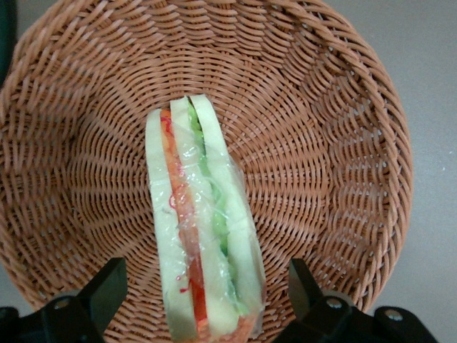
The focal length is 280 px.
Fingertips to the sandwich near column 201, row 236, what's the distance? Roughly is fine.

approximately 4cm

